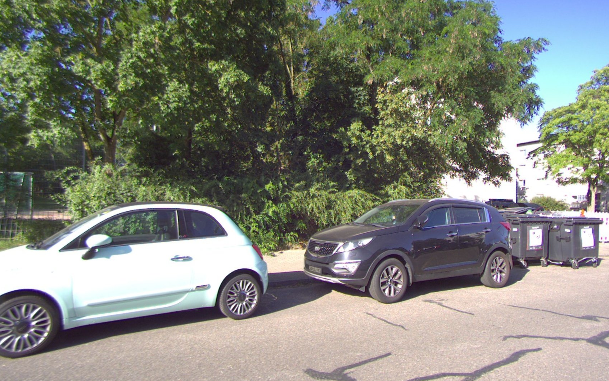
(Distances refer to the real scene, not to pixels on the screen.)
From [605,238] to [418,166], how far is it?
381 inches

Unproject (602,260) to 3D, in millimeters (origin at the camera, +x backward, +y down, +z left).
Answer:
(-10115, 1908, -8472)

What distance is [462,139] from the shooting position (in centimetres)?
1263

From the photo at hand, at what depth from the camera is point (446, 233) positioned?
6.19m

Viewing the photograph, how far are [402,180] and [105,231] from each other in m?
9.63

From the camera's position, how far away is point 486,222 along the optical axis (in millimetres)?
6756

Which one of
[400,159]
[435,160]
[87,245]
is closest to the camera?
[87,245]

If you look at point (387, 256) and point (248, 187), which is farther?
point (248, 187)

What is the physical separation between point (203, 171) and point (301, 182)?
9.48 ft

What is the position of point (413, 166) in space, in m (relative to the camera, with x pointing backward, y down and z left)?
(-12.10, -0.77, -3.69)

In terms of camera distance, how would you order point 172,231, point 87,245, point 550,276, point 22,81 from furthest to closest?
point 550,276 > point 22,81 > point 172,231 > point 87,245

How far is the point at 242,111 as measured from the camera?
31.0ft

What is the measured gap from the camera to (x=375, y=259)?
5.41m

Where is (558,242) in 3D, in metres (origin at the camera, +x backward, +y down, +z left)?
(-8.97, 1.27, -6.38)

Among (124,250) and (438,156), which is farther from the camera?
(438,156)

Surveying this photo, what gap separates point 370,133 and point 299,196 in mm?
3828

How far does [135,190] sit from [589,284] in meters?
9.87

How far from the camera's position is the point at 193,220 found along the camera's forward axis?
18.1 ft

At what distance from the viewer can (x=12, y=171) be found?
13128 millimetres

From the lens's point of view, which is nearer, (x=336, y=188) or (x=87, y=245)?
(x=87, y=245)

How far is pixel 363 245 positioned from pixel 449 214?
2006 mm

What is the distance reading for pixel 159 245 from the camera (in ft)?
13.6

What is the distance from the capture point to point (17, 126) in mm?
10674
